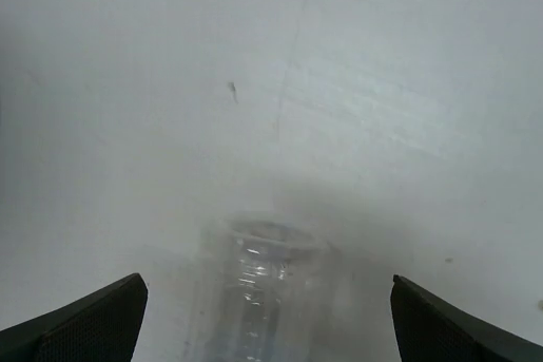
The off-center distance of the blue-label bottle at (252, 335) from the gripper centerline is 1.4 centimetres to the left.
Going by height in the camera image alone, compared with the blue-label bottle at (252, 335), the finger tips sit higher.
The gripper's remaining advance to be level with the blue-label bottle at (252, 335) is 3.1 centimetres.
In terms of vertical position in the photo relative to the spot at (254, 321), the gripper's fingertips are further up.
